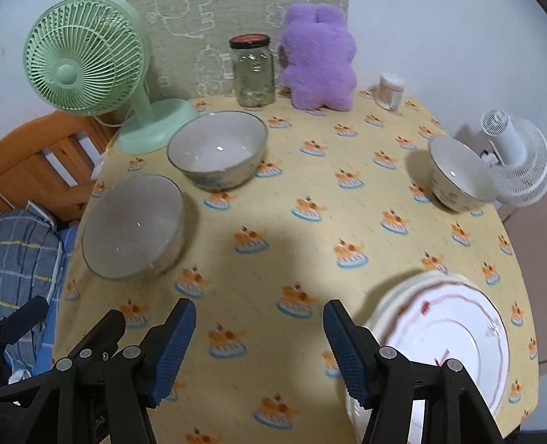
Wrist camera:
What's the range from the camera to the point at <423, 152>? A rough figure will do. 37 cm.
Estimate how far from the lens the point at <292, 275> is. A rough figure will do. 26 cm.
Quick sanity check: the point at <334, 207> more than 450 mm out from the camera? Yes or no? No.
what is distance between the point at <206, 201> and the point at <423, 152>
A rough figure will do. 38 cm.
